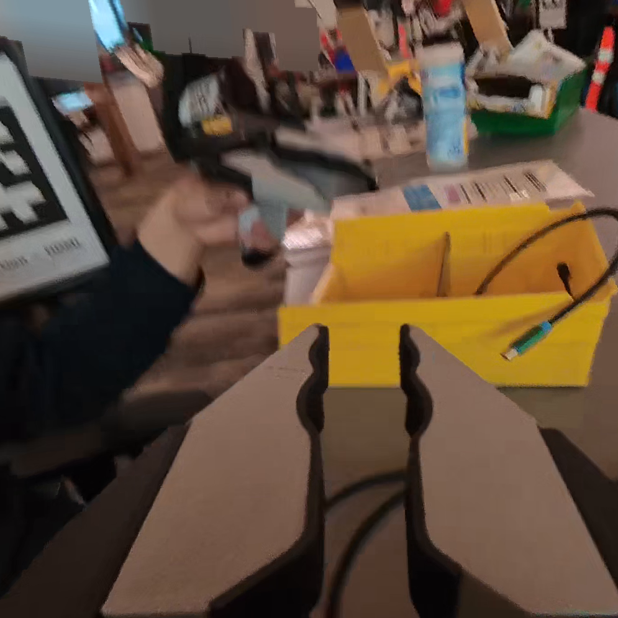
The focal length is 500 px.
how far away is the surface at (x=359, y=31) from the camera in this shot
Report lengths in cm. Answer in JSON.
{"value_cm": 191.6}
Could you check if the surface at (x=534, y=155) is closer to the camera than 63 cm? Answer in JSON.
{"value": false}
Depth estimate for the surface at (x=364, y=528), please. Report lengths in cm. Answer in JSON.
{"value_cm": 34.1}
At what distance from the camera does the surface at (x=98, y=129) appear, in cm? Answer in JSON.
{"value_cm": 559.2}
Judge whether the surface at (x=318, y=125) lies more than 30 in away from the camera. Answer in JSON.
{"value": true}
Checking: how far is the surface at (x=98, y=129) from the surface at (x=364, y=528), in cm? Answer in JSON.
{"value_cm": 593.8}
